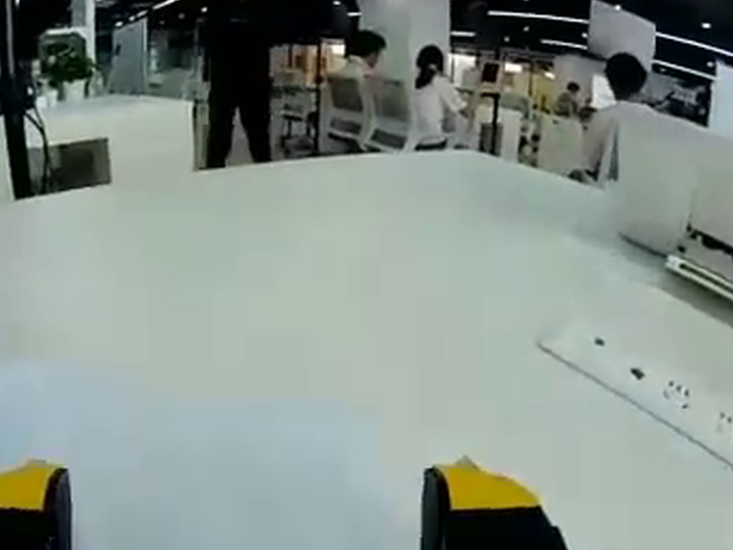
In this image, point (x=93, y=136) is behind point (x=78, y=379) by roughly 134 cm.
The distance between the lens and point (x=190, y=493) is 13 cm.
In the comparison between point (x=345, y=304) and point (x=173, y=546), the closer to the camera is point (x=173, y=546).
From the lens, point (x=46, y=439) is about 13 cm away.
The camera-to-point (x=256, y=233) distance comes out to 35 cm.
